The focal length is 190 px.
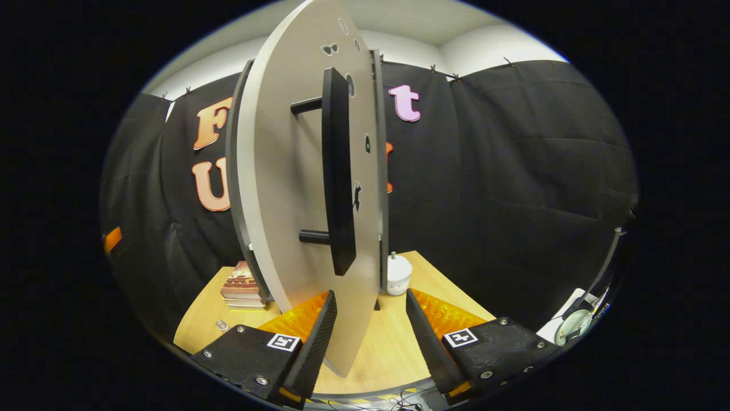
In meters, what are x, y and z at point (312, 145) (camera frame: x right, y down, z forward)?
(-0.048, -0.065, 0.149)

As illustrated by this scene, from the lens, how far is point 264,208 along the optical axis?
0.10 m

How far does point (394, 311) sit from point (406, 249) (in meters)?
0.49

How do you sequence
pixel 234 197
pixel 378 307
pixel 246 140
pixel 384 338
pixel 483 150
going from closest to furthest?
pixel 246 140 → pixel 234 197 → pixel 384 338 → pixel 378 307 → pixel 483 150

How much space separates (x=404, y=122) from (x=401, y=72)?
0.39 m

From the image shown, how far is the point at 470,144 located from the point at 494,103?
33.6cm

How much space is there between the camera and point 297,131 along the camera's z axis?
0.415ft

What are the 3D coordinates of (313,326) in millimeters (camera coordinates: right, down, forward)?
(-33, 82, 88)

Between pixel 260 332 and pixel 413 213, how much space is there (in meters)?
0.94

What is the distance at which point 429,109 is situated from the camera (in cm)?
84.6

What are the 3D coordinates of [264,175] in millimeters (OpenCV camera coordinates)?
(-63, -24, 99)

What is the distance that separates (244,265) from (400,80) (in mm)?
1232

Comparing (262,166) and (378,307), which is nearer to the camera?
(262,166)

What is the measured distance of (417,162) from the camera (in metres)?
0.89

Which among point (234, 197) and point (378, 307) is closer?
point (234, 197)

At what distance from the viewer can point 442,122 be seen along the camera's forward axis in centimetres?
88.7

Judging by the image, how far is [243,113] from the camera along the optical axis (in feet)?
0.27

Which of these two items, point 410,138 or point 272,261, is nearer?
point 272,261

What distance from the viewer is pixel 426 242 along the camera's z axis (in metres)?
1.02

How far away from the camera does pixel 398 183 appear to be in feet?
2.89

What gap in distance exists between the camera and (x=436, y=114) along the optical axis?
866 mm

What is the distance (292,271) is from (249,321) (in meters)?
0.61

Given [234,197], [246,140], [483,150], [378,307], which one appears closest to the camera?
[246,140]
